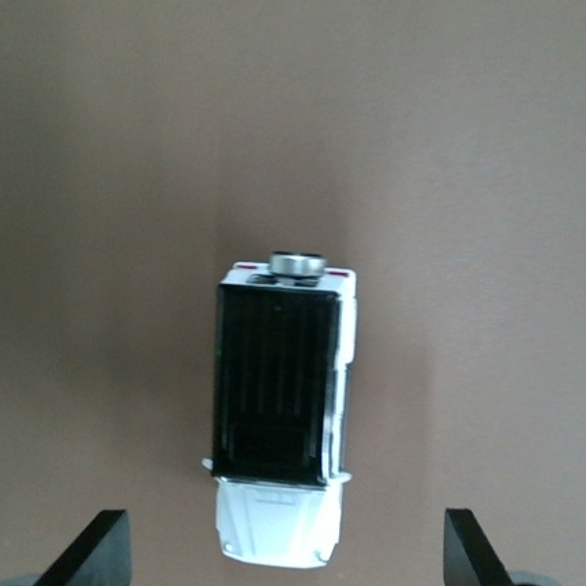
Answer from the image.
Tell me whether the hand should shift up or down, as the wrist camera sees it, to point at the jeep at column 279, row 395.
1: down
2: up
-> 2
Give me the range from the camera to the jeep at column 279, row 395.
1: 10 centimeters
2: 28 centimeters
3: 17 centimeters
4: 45 centimeters
-> 3
